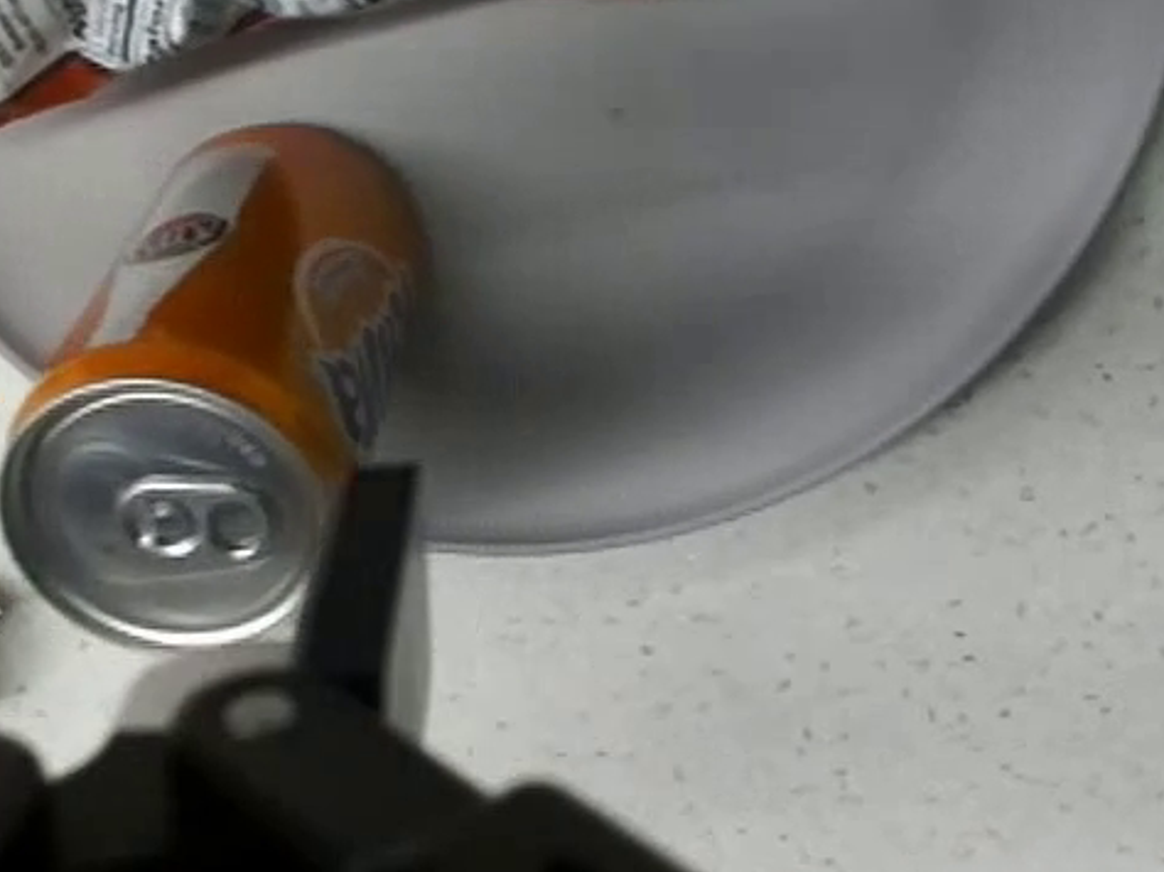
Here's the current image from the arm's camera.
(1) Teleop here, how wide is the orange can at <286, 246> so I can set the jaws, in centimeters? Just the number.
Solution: 5.2
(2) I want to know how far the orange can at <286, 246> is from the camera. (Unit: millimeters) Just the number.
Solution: 317
